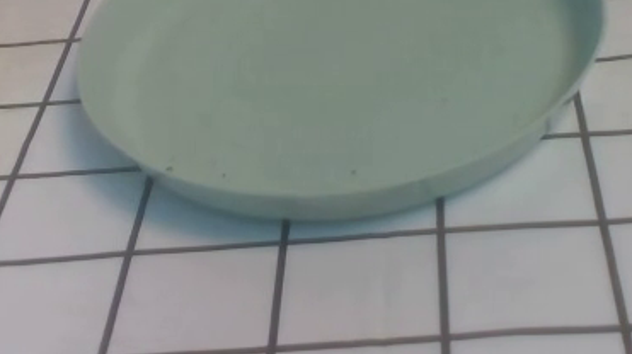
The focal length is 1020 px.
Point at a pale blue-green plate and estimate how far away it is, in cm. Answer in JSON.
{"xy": [341, 53], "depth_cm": 37.9}
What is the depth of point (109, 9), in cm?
38.3
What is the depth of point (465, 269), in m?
0.298
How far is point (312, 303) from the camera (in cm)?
29.3
